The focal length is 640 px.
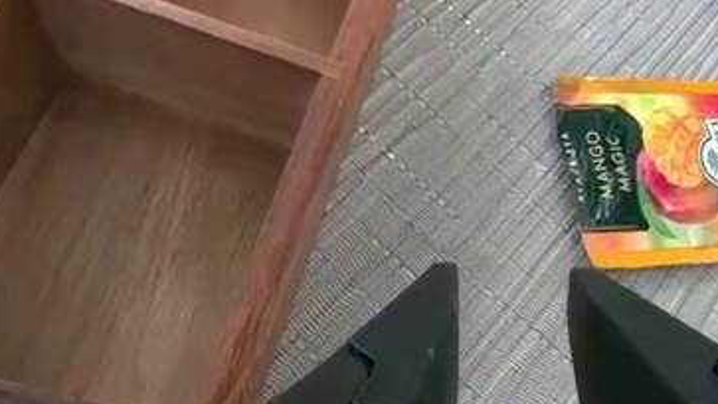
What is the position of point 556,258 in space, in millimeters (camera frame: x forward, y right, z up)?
(179, 57, -16)

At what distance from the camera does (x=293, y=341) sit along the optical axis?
6.47 inches

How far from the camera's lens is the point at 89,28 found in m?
0.15

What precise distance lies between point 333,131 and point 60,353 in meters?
0.08

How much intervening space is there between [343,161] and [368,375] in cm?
11.9

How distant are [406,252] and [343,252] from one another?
17 millimetres

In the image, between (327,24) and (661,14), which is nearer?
(327,24)

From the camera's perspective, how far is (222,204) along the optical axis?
0.17 metres

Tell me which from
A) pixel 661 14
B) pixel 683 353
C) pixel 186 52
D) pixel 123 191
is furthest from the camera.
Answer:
pixel 661 14

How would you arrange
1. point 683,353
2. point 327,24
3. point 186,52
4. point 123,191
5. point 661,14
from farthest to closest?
1. point 661,14
2. point 327,24
3. point 123,191
4. point 186,52
5. point 683,353

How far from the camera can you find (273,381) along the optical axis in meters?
0.16

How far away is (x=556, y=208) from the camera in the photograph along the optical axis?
0.18 metres

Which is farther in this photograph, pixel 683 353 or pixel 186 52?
pixel 186 52

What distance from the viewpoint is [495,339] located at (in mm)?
169

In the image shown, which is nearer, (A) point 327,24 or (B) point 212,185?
(B) point 212,185

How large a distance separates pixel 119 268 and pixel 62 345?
0.02 m

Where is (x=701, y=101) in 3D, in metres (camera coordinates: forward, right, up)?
(0.201, 0.116, 0.034)

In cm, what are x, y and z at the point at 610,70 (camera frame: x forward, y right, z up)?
(20.6, 8.5, 4.5)

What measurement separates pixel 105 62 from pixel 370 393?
0.419 feet

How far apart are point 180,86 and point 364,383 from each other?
0.12m

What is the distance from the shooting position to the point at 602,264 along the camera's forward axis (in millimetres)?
177

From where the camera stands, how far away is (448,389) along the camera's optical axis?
3.30 inches

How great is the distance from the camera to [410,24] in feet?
0.66
